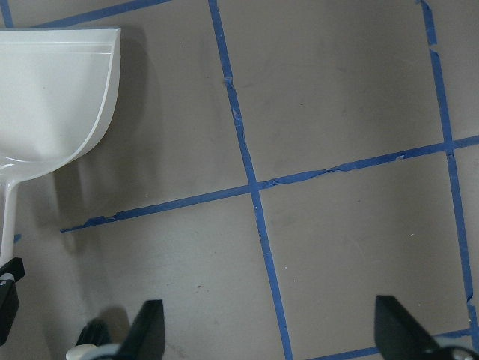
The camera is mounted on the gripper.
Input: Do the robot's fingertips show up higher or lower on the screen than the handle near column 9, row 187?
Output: In the photo, the robot's fingertips appear lower than the handle near column 9, row 187.
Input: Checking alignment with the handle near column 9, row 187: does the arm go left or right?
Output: left
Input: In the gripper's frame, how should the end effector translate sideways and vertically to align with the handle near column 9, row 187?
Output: Shift 0.265 m left and 0.025 m up.
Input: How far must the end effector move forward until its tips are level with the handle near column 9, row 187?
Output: Close to 0.221 m.
